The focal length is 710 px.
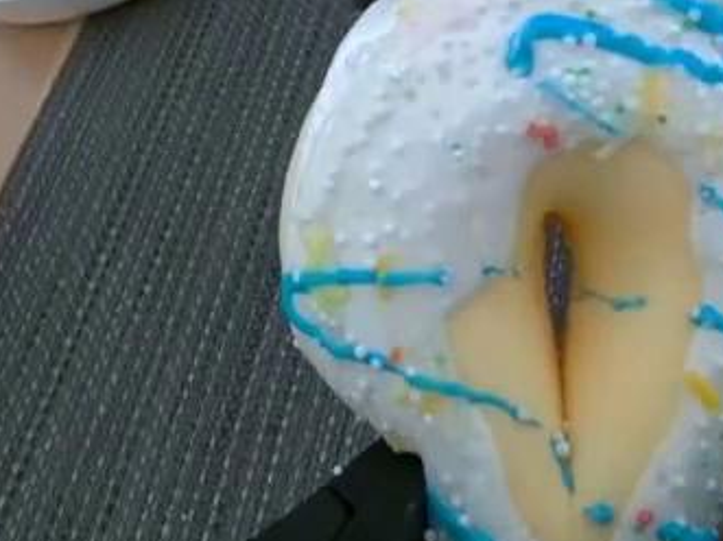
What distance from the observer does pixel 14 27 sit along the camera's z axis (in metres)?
0.354

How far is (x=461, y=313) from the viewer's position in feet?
0.241

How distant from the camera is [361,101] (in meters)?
0.076

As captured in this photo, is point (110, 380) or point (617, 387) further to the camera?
point (110, 380)

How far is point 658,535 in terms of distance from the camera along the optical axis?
2.66 inches

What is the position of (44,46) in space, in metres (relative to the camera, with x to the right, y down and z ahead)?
(-0.136, -0.098, 0.338)

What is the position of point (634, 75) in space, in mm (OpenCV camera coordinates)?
(28, -20, 69)

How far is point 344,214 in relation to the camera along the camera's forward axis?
76 mm

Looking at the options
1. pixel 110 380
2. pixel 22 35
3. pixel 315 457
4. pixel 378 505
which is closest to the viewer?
pixel 378 505

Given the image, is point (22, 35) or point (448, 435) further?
point (22, 35)

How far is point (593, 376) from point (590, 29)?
0.119ft

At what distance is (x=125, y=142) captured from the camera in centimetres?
29.1

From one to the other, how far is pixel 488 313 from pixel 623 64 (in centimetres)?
2.9

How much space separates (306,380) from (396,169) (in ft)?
0.486

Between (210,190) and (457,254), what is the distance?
202 mm

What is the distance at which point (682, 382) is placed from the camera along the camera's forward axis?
6.8 centimetres

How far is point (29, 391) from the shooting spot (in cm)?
25.0

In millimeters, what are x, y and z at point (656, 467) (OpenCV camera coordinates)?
(30, 20, 68)

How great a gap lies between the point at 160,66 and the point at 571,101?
26.5 centimetres

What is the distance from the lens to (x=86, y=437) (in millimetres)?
233

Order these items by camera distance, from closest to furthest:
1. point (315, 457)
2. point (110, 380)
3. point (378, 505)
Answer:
point (378, 505)
point (315, 457)
point (110, 380)

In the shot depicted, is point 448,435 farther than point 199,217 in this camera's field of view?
No

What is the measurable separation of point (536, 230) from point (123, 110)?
25.8cm
